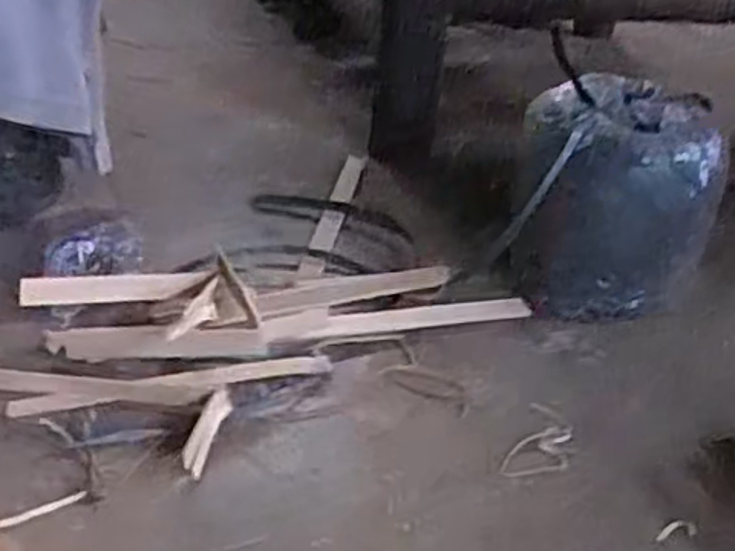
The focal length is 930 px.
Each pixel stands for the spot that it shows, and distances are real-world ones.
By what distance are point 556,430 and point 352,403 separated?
16.0cm

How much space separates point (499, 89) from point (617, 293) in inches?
28.96

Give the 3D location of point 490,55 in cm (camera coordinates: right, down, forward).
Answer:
(19.5, -34.7, 147.6)

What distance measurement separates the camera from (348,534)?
626 millimetres

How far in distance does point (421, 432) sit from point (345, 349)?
11.3 centimetres

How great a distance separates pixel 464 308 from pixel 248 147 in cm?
44.0

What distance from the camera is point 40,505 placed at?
606mm

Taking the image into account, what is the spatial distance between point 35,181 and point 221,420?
0.310 meters

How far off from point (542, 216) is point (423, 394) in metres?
0.204

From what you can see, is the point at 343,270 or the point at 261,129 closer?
the point at 343,270

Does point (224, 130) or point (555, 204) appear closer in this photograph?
point (555, 204)

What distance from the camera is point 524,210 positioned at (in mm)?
844

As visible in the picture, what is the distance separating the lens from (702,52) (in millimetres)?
1283

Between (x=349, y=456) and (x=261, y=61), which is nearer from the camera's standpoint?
(x=349, y=456)

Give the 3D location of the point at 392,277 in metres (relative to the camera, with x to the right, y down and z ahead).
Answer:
(0.024, 0.002, 0.872)

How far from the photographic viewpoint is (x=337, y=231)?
3.290ft

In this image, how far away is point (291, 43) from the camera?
4.966 feet

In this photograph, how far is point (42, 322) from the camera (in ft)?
2.631

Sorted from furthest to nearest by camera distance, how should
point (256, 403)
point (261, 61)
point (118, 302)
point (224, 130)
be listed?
point (261, 61) > point (224, 130) > point (118, 302) > point (256, 403)

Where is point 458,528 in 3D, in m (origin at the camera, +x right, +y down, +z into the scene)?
(0.062, 0.173, 0.634)

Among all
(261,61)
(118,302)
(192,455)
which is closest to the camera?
(192,455)

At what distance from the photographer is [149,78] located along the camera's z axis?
150.8 cm

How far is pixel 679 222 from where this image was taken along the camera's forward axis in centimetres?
83.0
